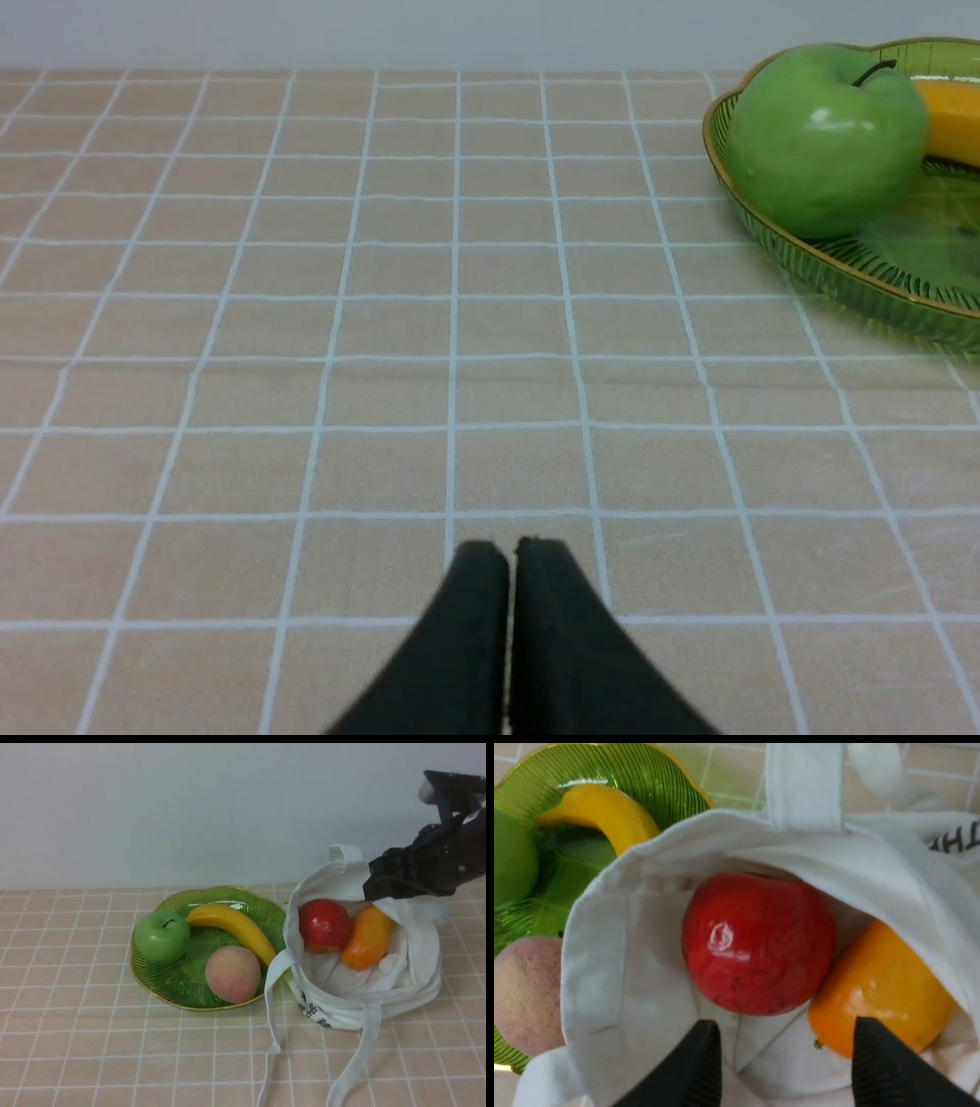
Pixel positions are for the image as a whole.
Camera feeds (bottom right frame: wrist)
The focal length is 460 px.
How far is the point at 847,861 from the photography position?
0.563 ft

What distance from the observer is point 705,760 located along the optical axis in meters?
0.357

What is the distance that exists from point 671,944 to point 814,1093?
12.1 centimetres

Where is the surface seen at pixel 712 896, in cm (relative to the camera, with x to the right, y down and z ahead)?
(-1.1, -1.2, 20.3)

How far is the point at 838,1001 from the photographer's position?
0.731ft

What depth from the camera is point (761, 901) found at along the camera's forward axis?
19.6 centimetres

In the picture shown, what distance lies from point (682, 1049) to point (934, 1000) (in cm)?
14.3

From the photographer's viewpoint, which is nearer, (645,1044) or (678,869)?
(678,869)

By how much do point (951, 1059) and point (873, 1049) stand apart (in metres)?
0.150

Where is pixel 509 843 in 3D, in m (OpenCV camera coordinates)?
(-0.154, -0.056, 0.328)

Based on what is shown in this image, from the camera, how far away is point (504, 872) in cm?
33.1

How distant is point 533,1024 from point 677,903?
0.110 metres

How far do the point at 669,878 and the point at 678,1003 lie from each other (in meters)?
0.066

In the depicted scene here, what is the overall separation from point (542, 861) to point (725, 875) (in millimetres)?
215

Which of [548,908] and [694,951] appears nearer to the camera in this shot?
[694,951]

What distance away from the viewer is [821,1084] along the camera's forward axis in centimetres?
25.7

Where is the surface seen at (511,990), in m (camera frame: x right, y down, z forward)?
(-0.119, 0.035, 0.254)

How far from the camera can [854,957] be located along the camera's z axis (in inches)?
8.68

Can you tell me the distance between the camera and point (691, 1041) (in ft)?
0.335

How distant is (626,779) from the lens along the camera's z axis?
326 mm

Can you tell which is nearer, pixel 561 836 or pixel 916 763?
pixel 916 763

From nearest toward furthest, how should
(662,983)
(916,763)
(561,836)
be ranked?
(662,983) < (916,763) < (561,836)

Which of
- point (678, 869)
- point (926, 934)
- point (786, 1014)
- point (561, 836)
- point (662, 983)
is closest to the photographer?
point (926, 934)
